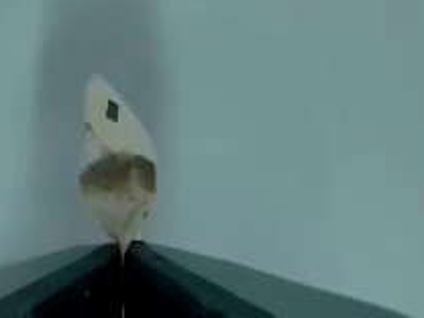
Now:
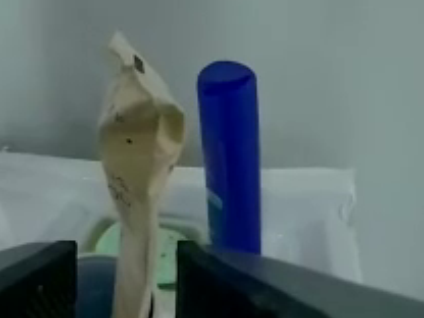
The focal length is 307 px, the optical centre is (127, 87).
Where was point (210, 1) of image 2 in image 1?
[220, 196]
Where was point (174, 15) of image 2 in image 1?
[187, 202]
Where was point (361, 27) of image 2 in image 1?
[349, 226]
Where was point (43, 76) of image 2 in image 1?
[63, 228]
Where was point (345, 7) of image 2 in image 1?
[336, 210]
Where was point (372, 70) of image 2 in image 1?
[357, 260]
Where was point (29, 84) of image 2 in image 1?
[48, 231]
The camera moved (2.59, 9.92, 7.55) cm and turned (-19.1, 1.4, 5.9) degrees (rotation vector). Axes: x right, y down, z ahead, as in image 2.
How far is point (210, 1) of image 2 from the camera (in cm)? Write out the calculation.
Match in image 1: (220, 196)
Lens distortion: too large to triangulate
Estimated depth: about 35.1 cm
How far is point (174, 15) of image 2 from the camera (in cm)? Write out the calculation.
Match in image 1: (187, 202)
Lens distortion: too large to triangulate
Estimated depth: about 37.5 cm
